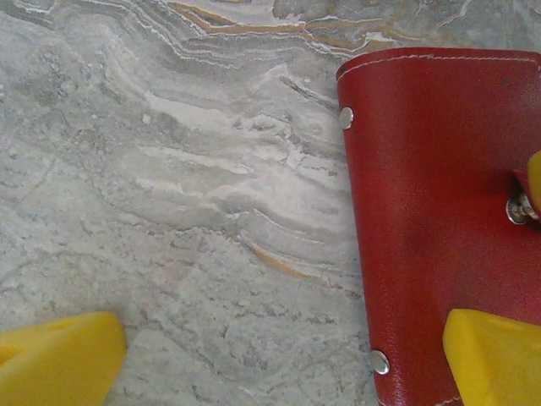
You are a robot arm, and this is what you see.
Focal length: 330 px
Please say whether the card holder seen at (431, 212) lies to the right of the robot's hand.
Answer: Yes.
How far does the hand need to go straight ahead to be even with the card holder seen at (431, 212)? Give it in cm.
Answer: 1.5 centimetres.
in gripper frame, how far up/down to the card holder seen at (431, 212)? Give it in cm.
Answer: Up by 2.9 centimetres.
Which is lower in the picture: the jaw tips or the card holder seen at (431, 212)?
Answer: The jaw tips.
